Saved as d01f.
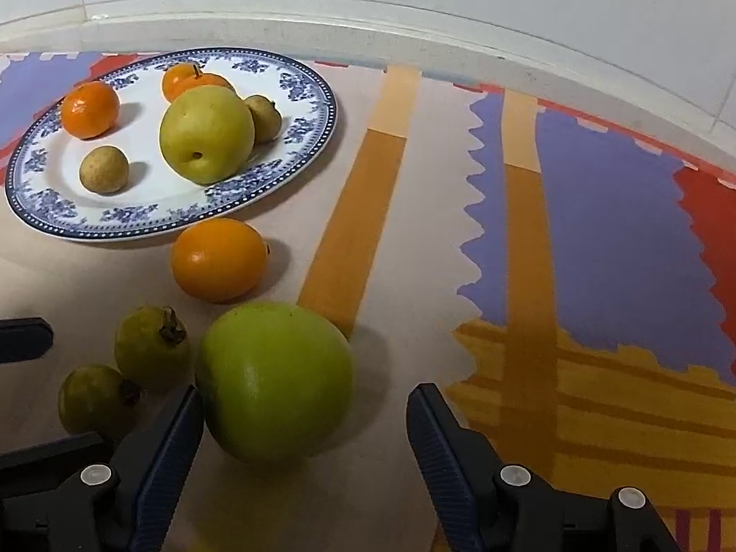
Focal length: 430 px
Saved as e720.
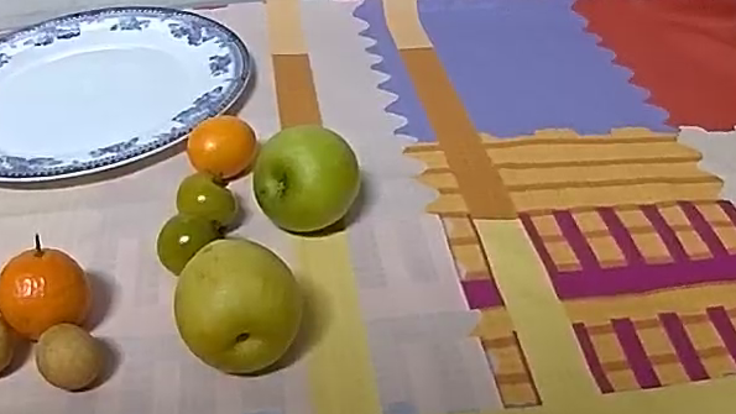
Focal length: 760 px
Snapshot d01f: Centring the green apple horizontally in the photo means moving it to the right.
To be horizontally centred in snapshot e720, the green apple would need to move right.
